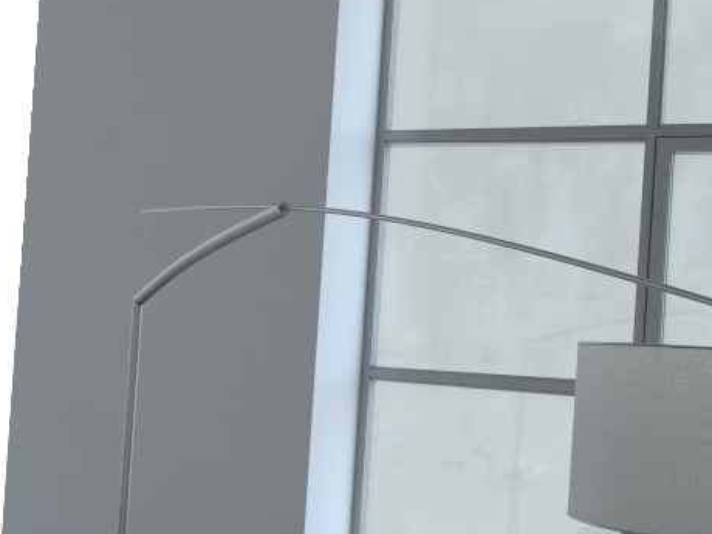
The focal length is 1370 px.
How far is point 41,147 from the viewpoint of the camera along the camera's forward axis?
470 centimetres

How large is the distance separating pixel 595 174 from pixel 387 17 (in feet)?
43.8

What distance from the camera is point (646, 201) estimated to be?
410 centimetres

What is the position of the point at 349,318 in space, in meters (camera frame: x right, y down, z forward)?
(-0.02, 0.16, 4.36)

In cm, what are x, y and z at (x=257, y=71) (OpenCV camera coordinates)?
(-31, -61, 434)

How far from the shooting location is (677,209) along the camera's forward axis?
17763 millimetres

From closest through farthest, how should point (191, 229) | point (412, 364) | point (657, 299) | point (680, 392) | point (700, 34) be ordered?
point (680, 392)
point (657, 299)
point (191, 229)
point (412, 364)
point (700, 34)

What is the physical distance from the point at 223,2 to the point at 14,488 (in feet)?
5.82

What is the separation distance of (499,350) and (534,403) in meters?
0.88

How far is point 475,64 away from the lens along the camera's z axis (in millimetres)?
17423

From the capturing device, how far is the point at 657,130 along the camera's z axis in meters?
4.10

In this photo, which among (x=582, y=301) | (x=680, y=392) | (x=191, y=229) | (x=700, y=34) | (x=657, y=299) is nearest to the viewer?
(x=680, y=392)

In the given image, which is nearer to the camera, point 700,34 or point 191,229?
point 191,229

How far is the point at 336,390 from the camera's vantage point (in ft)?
14.1

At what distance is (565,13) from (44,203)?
14.4 meters

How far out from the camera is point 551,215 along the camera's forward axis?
17.5 m

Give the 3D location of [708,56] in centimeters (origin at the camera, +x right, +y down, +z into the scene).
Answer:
(472, -282, 1865)

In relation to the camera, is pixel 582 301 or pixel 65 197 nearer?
pixel 65 197

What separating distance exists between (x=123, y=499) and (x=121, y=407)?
130 centimetres

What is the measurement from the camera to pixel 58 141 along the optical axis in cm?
467

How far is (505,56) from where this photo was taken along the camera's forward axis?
17.8 m

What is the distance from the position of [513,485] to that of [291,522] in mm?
12438
